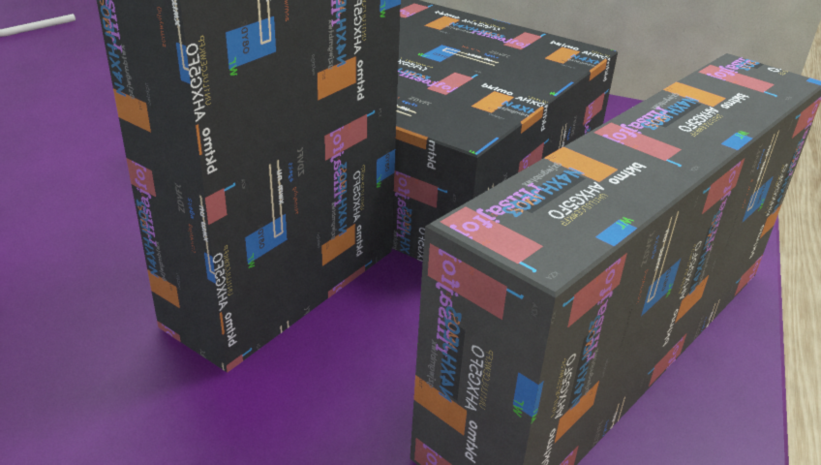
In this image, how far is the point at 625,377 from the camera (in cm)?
24.4

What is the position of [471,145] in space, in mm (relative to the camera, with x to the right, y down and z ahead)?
(23, -33, 295)

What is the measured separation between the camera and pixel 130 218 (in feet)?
1.148

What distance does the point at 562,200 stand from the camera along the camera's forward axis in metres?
0.205

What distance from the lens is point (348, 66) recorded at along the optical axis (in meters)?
0.263

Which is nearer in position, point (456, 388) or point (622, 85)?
point (456, 388)

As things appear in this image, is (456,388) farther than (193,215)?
No

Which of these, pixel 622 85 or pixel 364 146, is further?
pixel 622 85

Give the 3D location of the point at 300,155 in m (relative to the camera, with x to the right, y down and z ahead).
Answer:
(-0.037, -0.026, 0.260)

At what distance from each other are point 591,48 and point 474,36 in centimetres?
5.9

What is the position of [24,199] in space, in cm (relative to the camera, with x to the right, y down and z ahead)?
(-18.2, -1.6, 35.9)

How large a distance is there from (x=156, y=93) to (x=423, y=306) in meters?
0.099

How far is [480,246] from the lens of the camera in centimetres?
18.5

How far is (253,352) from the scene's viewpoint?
279mm

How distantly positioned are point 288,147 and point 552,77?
0.152 m

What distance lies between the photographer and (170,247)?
256mm

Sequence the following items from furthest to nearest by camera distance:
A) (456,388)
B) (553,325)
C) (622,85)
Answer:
1. (622,85)
2. (456,388)
3. (553,325)

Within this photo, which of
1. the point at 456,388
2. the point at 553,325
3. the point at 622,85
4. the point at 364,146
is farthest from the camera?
the point at 622,85

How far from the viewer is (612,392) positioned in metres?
0.240

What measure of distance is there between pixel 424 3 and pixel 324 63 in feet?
0.660

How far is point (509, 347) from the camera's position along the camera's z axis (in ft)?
0.620

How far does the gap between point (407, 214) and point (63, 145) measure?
202 mm

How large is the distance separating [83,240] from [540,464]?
0.224 meters
